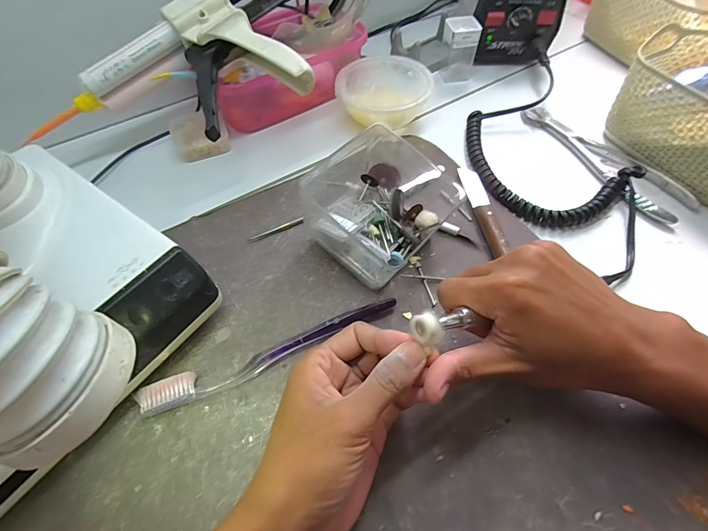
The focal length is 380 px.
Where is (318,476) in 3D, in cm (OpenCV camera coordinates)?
(-1.6, 9.7, 17.4)

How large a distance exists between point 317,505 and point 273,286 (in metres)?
0.172

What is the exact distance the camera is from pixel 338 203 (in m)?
0.321

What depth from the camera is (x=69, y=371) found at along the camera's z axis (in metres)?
0.141

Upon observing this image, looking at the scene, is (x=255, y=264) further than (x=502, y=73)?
No

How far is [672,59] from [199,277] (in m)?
0.507

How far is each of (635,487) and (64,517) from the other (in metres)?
0.343

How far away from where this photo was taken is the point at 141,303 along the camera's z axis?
0.236 m

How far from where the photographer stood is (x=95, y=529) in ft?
0.724

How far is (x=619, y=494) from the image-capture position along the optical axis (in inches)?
8.98

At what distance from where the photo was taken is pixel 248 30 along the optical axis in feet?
1.122

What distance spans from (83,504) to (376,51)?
0.557 meters

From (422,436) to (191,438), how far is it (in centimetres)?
15.1

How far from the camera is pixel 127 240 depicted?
0.253 m

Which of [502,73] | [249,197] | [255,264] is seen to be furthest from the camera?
[502,73]

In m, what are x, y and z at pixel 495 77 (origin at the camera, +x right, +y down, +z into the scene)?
(0.176, -0.235, 0.473)

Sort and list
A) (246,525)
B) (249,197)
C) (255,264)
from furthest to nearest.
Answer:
(249,197)
(255,264)
(246,525)

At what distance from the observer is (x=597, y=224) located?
13.68 inches

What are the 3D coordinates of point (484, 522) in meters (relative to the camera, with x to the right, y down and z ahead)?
(0.076, 0.150, 0.220)

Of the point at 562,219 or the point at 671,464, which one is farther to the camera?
the point at 562,219

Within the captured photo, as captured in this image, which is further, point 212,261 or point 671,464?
point 212,261

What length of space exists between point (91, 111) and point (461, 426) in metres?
0.408

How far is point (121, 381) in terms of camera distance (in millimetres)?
154
